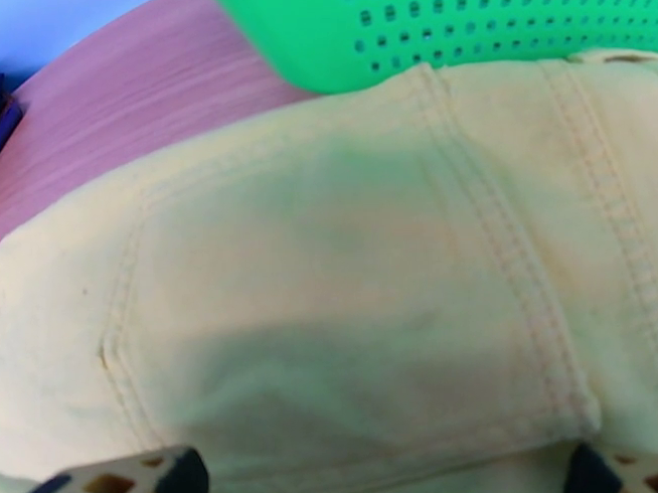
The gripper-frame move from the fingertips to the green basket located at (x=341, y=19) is 2 cm left, 10 cm up and 7 cm forward.
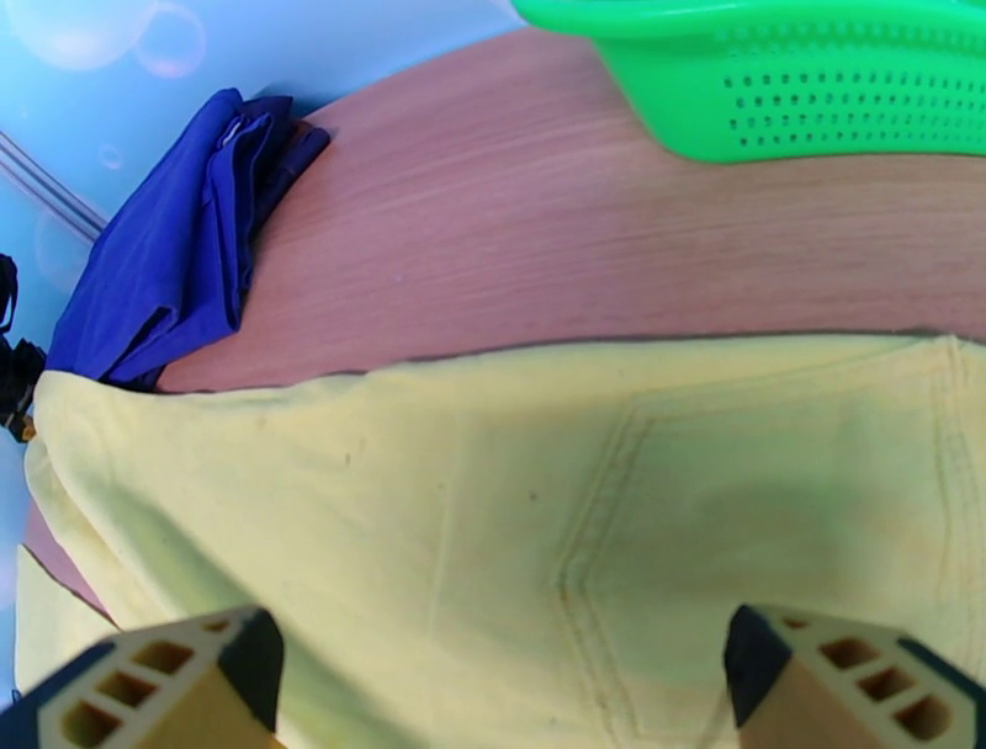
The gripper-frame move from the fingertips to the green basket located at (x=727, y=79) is 7 cm right, 11 cm up and 11 cm forward.
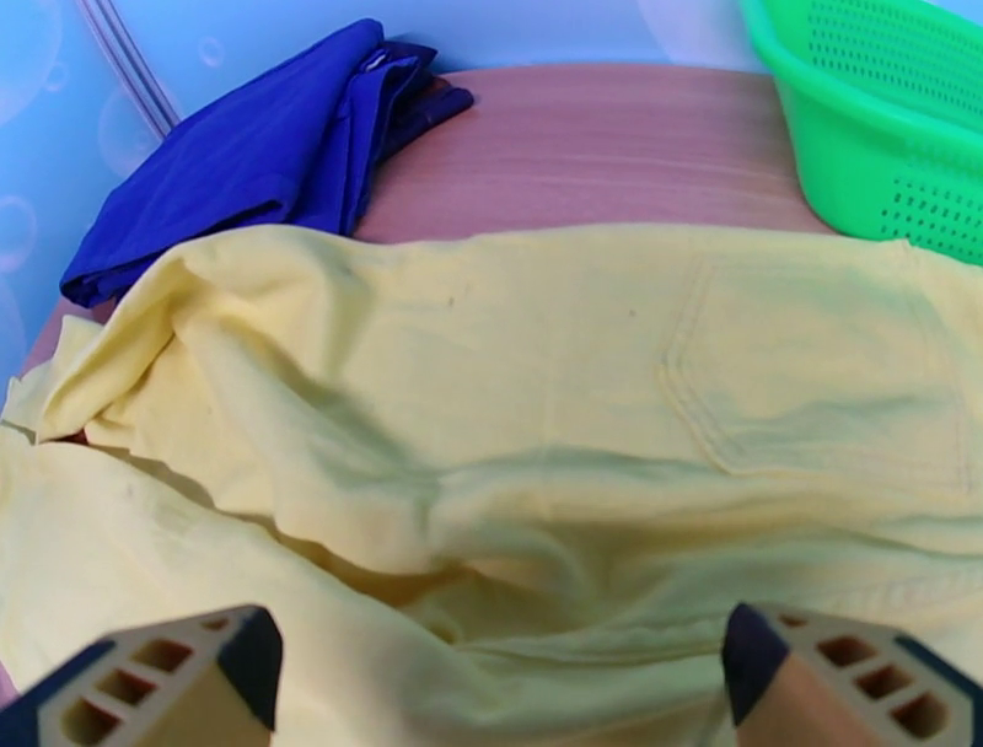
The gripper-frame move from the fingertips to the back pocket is 11 cm right, 1 cm up and 10 cm forward.
